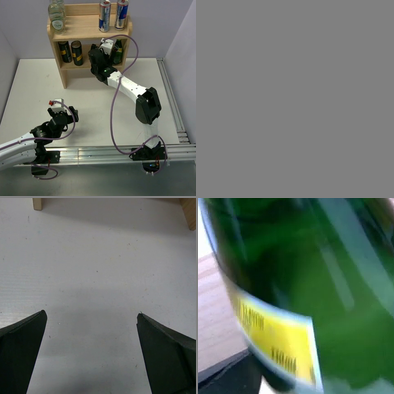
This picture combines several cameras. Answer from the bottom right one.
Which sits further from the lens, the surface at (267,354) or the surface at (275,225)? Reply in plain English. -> Between the surface at (267,354) and the surface at (275,225), the one that lies farther from the camera is the surface at (267,354).
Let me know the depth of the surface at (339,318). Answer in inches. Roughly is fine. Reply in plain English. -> The depth of the surface at (339,318) is 4 inches.
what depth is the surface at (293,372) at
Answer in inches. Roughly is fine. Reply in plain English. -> Relative to the camera, the surface at (293,372) sits at a depth of 4 inches.
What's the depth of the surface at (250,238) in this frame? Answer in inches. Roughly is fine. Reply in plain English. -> The depth of the surface at (250,238) is 3 inches.
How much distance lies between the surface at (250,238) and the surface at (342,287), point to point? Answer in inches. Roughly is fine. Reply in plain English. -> From the surface at (250,238) to the surface at (342,287) it is 1 inch.
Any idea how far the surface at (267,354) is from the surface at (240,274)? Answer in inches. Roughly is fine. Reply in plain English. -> The straight-line distance between the surface at (267,354) and the surface at (240,274) is 1 inch.
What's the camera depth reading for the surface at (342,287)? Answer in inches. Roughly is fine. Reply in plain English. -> The distance from the camera to the surface at (342,287) is 4 inches.
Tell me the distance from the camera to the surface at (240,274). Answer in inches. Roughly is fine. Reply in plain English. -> The range from the camera to the surface at (240,274) is 4 inches.
